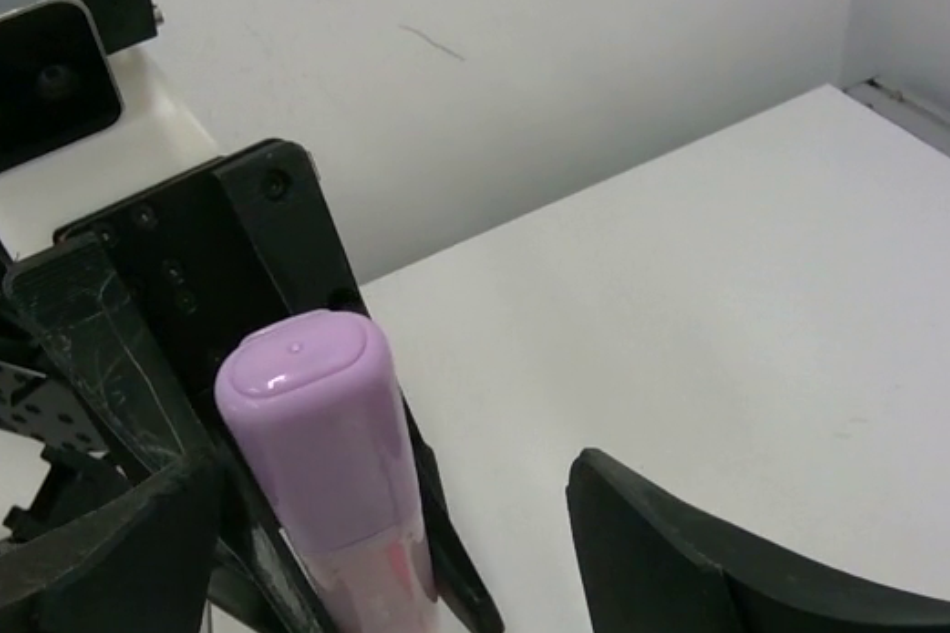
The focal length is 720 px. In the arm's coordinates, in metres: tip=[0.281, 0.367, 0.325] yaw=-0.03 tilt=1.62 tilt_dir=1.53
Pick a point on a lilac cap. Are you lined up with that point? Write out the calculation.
Lilac cap: pixel (309, 394)
Spot straight below the gripper: (413, 501)
Gap right in the picture: about 0.006 m (as if seen from straight overhead; perspective puts the point's pixel left of the landing spot)
Gap up in the picture: about -0.025 m (as if seen from straight overhead; perspective puts the point's pixel above the landing spot)
Picture right, in the arm's axes = (cos(yaw), sin(yaw)) = (cos(-0.03), sin(-0.03)) = (1.000, -0.030)
Picture up, in the arm's axes = (-sin(yaw), cos(yaw)) = (0.030, 1.000)
Move = gap right * picture right + gap up * picture up = 0.006 * (1.000, -0.030) + (-0.025) * (0.030, 1.000) = (0.005, -0.025) m
Target = tip + move = (0.281, 0.367) + (0.005, -0.025) = (0.286, 0.342) m
Distance to move = sqrt(0.005^2 + (-0.025)^2) = 0.025 m
Lined up (within 0.02 m)? 0.025 >= 0.02, so no
